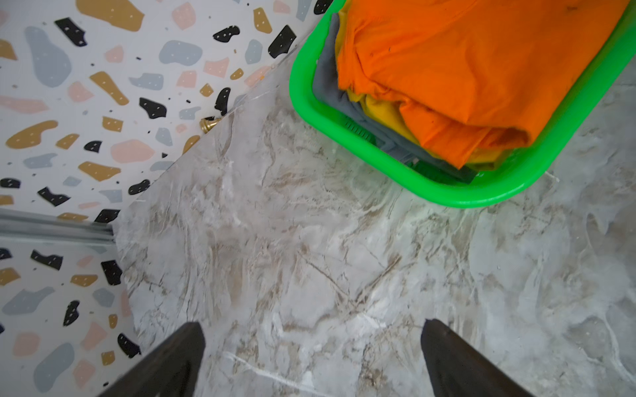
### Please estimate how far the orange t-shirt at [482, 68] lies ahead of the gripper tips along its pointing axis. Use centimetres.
17.2 cm.

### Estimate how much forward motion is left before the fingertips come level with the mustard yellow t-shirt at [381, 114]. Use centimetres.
Roughly 20.3 cm ahead of the tips.

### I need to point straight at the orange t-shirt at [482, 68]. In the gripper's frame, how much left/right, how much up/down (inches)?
Shift 6.0 in right and 3.9 in up.

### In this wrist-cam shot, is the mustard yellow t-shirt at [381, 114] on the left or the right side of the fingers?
Hmm, right.

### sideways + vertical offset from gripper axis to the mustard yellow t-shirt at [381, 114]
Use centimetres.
It's 7.6 cm right and 5.9 cm up.

